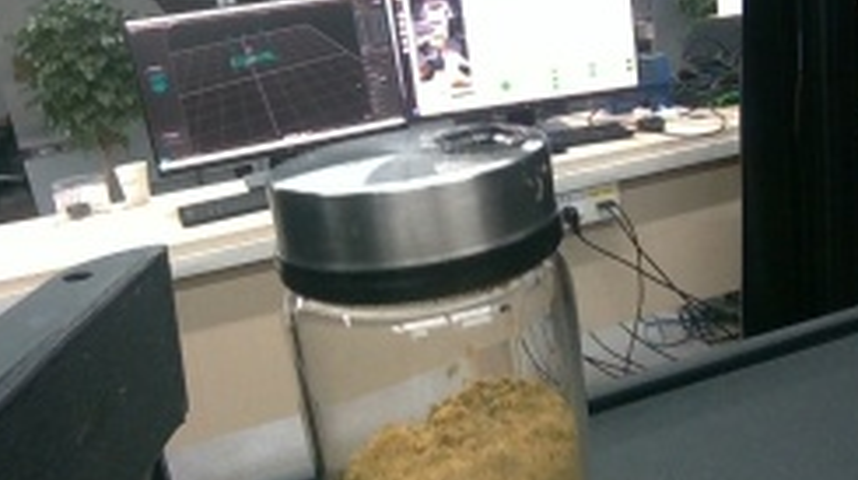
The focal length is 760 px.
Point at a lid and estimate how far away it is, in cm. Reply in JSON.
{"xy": [418, 208], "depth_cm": 13.0}
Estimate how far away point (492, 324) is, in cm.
13.9
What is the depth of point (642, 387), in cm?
25.4
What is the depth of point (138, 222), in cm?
157.7
